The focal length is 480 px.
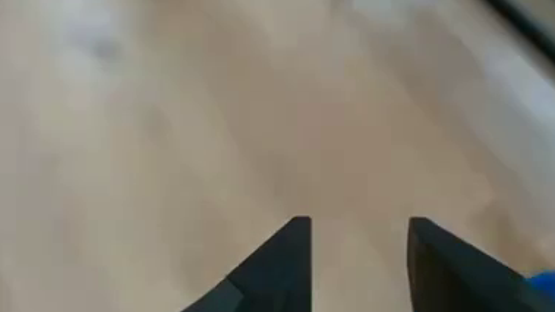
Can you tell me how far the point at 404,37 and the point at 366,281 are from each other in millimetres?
319

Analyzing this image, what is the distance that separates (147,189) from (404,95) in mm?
276

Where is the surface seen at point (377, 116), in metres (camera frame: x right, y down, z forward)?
(0.099, -0.039, 0.463)

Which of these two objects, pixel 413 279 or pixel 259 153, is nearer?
pixel 413 279

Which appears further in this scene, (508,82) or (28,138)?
(508,82)

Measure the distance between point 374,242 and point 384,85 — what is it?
0.620ft

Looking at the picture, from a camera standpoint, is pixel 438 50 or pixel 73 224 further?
pixel 438 50

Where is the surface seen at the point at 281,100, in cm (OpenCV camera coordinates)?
(0.5, -5.3, 45.1)

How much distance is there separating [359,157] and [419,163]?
0.06 meters

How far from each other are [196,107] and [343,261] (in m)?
0.18

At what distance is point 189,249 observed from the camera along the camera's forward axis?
1.133 feet

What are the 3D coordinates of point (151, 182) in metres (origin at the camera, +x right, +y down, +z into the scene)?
(-0.095, 0.020, 0.374)

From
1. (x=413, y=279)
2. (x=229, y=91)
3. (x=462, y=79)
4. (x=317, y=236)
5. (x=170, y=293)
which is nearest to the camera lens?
(x=413, y=279)

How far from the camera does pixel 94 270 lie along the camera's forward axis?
0.33 m

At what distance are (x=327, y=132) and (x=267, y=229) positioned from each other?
11.8 centimetres

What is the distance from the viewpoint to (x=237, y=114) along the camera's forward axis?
43.0 cm

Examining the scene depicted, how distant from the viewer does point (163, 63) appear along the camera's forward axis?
1.484 feet

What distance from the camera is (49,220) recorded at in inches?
13.44

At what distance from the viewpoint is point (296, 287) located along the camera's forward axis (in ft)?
0.24

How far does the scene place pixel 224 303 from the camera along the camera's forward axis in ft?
0.21

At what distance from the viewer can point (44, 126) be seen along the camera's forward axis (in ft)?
1.27

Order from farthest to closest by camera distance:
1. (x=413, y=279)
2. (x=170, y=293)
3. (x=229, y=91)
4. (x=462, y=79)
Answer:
(x=462, y=79)
(x=229, y=91)
(x=170, y=293)
(x=413, y=279)

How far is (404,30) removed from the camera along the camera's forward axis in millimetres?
562
